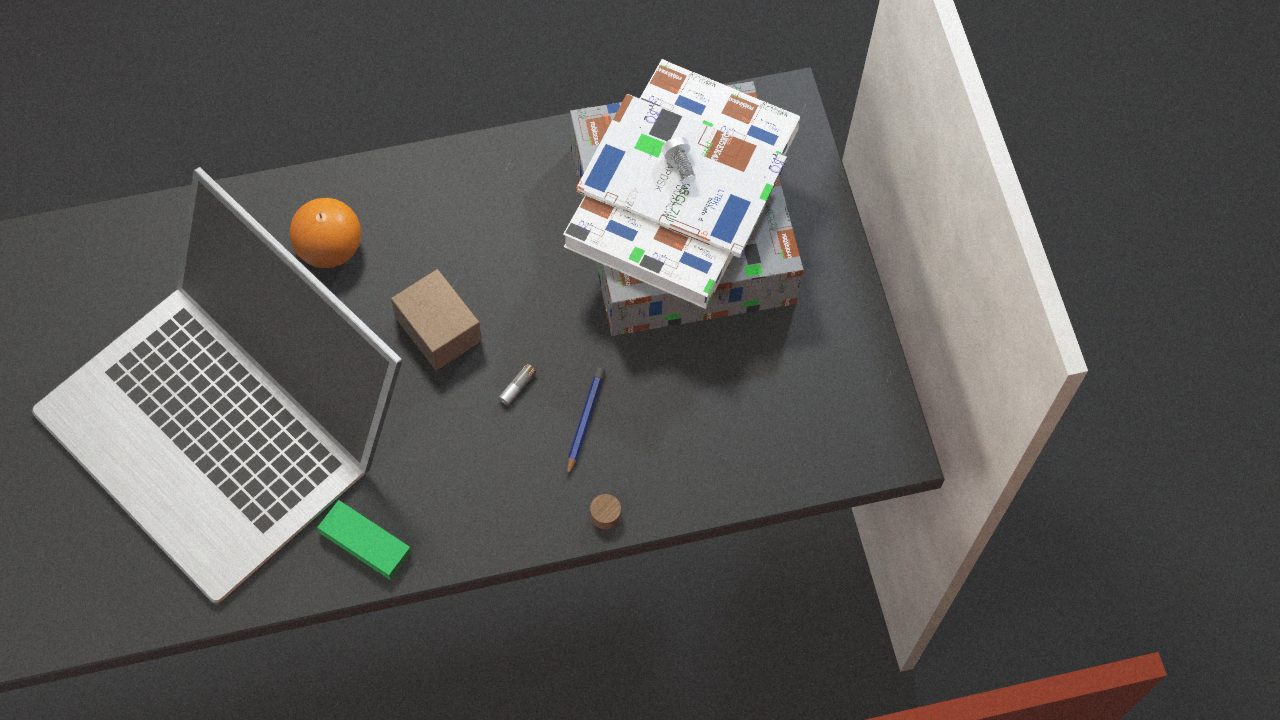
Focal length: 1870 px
1. How far away does the book at column 659, row 185 sit from the point where this was shot? Tell me briefly.
It's 6.6 ft away.
2. How much distance separates the camera from the spot at pixel column 361, row 619? Tell me briefly.
Looks like 9.2 ft.
3. Let me know the depth of the cylinder at column 605, row 511. Tell me briefly.
Roughly 6.5 ft from the viewpoint.
4. Please report the distance between the lens and the pencil at column 585, row 418. Tell me briefly.
The depth is 6.7 ft.
